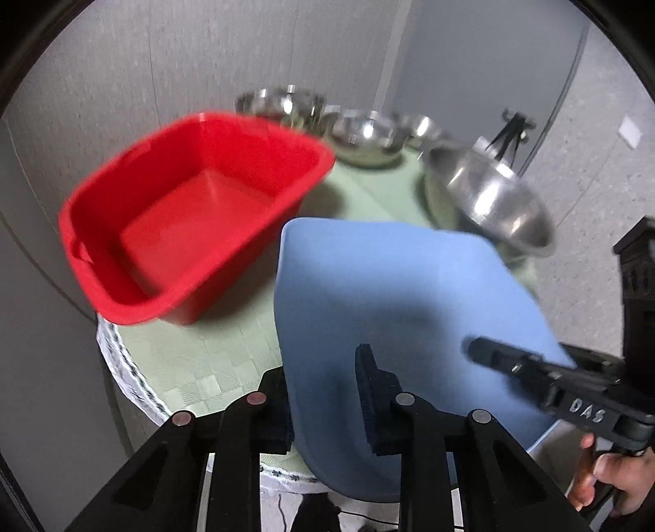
### Which is farther from the spot the photo was taken from, the spot at pixel (326,195) or the spot at pixel (480,130)?
The spot at pixel (480,130), by depth.

### Find the distance between the spot at pixel (203,147) and the camera. Answer in centimeters.
It's roughly 31.4 cm from the lens.

### What's the z-distance of the spot at pixel (512,107) from the camera in centimeters?
57.4 cm or so.

### Can you tell how far the spot at pixel (263,194) is from the camera in centimeters?
Estimated at 32.2 cm.

